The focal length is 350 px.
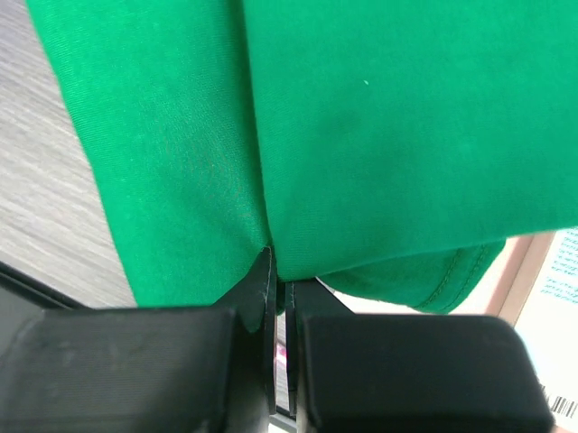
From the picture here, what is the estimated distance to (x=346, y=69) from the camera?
133mm

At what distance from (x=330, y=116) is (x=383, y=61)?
0.027 meters

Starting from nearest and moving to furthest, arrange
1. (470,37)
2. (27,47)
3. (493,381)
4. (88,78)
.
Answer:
(493,381) < (470,37) < (88,78) < (27,47)

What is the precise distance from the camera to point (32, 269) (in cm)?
26.8

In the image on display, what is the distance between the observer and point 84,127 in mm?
149

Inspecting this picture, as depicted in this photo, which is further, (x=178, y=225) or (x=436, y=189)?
(x=178, y=225)

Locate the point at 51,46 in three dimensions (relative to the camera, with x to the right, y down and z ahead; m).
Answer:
(-0.099, -0.070, 0.145)

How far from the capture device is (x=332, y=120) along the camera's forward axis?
0.440ft

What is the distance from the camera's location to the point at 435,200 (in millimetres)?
131

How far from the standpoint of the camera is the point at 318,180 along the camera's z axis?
5.34 inches

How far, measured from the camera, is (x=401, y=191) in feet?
0.432

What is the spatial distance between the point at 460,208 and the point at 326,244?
0.169 feet

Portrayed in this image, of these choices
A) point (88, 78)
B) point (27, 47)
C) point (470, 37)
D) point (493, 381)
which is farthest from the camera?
point (27, 47)

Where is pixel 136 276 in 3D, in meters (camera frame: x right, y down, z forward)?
(-0.069, 0.027, 0.159)

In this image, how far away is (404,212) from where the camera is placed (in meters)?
0.132

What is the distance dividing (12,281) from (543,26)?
14.17 inches

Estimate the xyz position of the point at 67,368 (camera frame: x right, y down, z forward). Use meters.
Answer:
(-0.020, 0.014, 0.031)

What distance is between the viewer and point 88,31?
14.6cm

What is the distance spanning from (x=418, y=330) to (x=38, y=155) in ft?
0.981

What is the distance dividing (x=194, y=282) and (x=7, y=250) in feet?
0.670

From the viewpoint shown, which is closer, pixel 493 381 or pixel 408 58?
pixel 493 381

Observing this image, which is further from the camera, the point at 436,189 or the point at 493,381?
the point at 436,189

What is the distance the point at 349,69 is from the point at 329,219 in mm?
57
